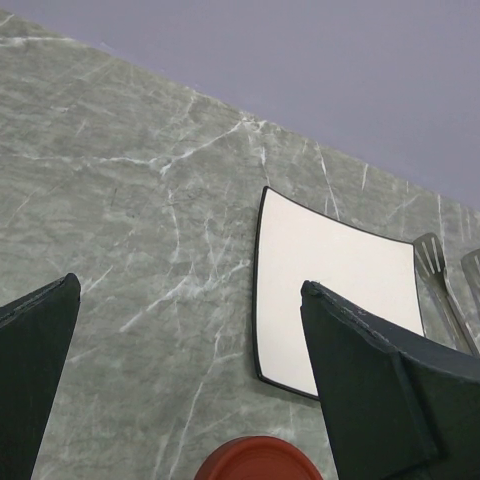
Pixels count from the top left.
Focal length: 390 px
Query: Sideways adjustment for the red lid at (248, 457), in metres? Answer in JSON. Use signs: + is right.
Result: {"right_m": 0.039}
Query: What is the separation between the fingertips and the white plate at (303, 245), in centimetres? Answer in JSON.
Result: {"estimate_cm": 29.4}
